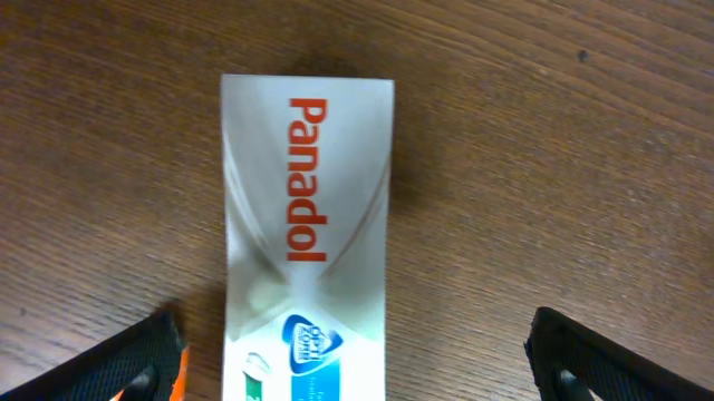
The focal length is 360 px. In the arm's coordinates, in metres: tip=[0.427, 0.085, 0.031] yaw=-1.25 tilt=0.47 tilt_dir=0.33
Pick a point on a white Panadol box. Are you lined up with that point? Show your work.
White Panadol box: at (306, 123)
Going straight down, the gripper lands at: (355, 316)
Gap right in the image ~ -0.014 m
Gap up in the image ~ 0.056 m
Image right, in the arm's axes = (cos(yaw), sin(yaw)) = (cos(-1.25), sin(-1.25)) = (0.315, -0.949)
Image up, in the arm's axes = (-sin(yaw), cos(yaw)) = (0.949, 0.315)
Move = gap right * image right + gap up * image up = -0.014 * (0.315, -0.949) + 0.056 * (0.949, 0.315) = (0.049, 0.031) m
Goal = tip + move = (0.427, 0.085) + (0.049, 0.031) = (0.476, 0.116) m
Distance to move = sqrt(0.049**2 + 0.031**2) = 0.058 m
Lined up (within 0.02 m)? 0.058 >= 0.02, so no
